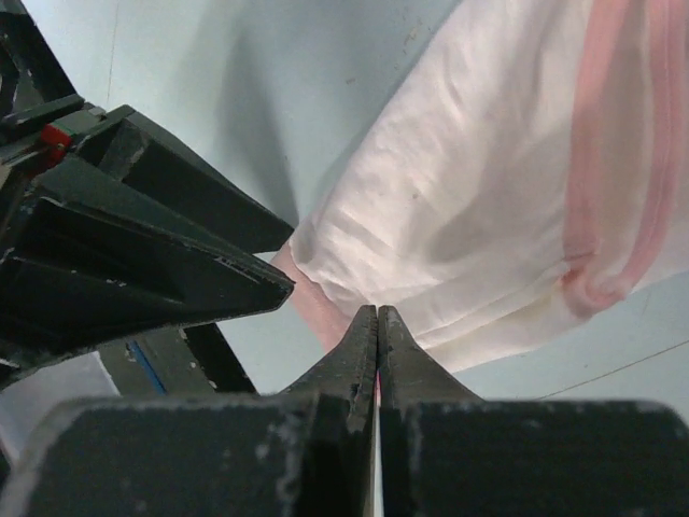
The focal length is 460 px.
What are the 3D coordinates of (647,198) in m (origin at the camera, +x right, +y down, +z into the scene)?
(0.084, -0.017, 0.121)

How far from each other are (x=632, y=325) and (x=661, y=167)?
0.05 m

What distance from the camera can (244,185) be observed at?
0.741 feet

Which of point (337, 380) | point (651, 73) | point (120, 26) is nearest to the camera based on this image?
point (337, 380)

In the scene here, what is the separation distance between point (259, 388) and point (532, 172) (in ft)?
0.63

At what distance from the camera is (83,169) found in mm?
139

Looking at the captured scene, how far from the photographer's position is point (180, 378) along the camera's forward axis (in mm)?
311

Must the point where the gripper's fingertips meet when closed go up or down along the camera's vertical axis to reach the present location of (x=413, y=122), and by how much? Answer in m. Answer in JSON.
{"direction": "up", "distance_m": 0.062}

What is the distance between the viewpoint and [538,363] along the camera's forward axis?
0.519ft

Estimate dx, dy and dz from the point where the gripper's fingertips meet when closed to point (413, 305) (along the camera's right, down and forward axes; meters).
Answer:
(0.014, -0.001, 0.015)

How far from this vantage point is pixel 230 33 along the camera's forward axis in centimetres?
20.5

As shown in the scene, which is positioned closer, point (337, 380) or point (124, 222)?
point (337, 380)

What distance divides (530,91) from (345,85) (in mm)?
72

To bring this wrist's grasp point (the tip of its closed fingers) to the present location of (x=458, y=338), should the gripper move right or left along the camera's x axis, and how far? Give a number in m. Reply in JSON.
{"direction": "right", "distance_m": 0.029}

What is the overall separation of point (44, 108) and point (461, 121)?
0.14 metres

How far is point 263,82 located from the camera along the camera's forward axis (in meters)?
0.20

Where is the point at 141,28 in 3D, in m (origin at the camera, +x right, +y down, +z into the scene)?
(-0.102, -0.116, 0.240)

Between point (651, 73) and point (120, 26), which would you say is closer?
point (651, 73)

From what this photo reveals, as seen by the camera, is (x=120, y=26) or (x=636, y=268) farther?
(x=120, y=26)

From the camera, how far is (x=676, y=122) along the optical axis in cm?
11.3

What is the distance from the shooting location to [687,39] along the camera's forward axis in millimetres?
107

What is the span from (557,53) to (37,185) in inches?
5.61

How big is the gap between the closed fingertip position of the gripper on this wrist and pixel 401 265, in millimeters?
23

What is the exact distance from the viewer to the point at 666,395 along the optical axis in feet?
0.44

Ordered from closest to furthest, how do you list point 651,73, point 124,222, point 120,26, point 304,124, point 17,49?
point 651,73 < point 124,222 < point 304,124 < point 120,26 < point 17,49

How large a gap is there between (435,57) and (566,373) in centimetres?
11.3

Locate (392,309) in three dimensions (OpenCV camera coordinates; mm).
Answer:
(14, 15, 136)
